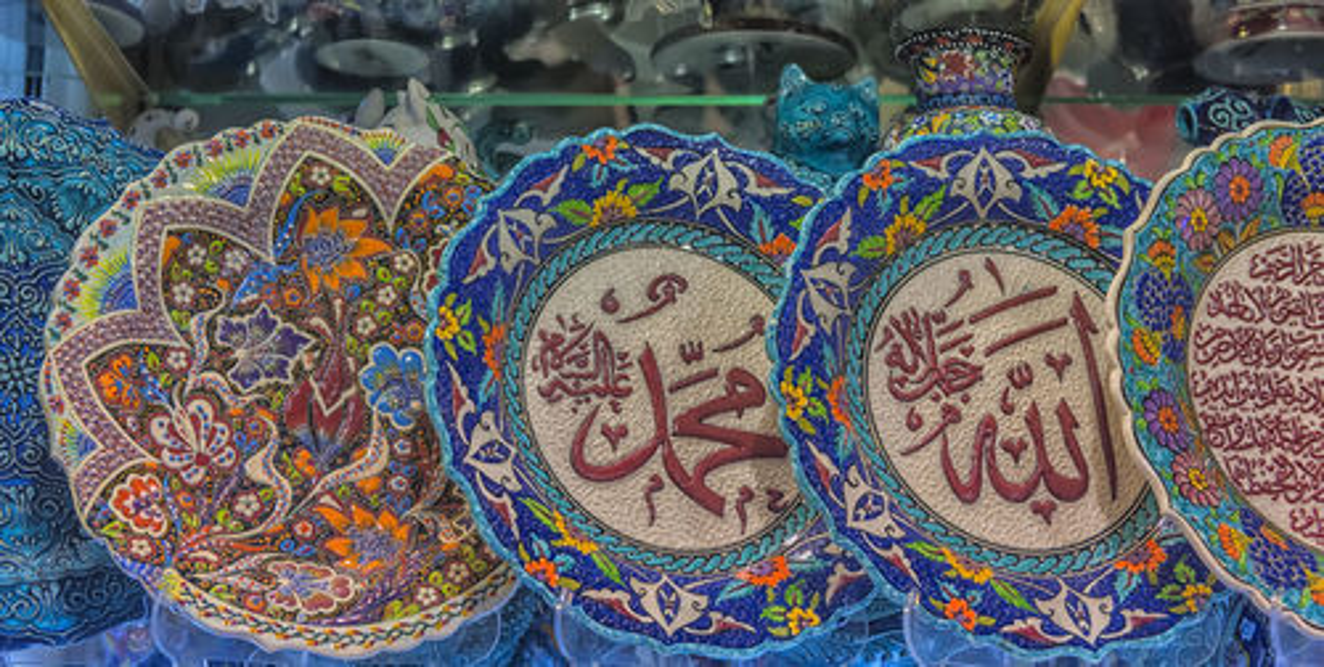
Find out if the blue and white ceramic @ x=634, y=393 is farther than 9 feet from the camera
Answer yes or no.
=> No
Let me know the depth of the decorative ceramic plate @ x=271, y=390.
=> The decorative ceramic plate @ x=271, y=390 sits 4.3 feet from the camera.
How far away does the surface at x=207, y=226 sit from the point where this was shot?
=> The estimated depth of the surface at x=207, y=226 from the camera is 4.2 feet.
